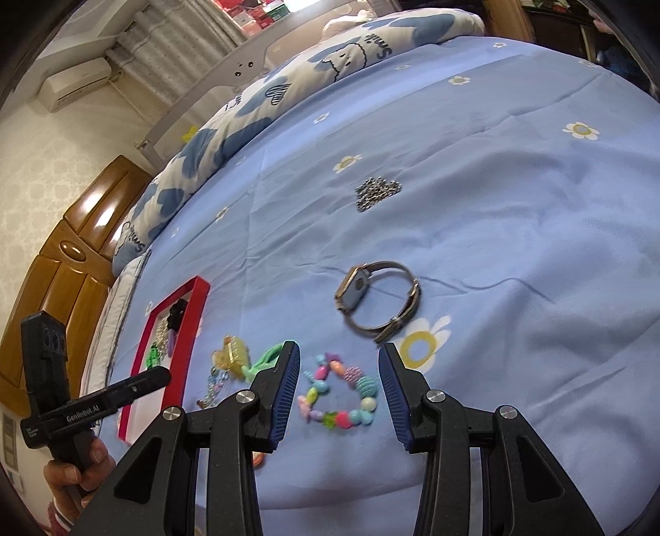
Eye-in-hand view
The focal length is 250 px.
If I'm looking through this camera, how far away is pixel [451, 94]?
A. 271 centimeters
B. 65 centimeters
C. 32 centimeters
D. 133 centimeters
C
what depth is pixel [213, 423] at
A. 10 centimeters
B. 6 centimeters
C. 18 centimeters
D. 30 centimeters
B
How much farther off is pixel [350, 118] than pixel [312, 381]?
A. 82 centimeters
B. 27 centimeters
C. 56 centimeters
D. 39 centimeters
B
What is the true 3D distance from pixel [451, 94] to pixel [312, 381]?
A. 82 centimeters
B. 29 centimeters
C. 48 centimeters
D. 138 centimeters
C
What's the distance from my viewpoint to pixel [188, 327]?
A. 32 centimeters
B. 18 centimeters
A
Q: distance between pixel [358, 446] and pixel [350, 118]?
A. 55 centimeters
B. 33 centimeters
A
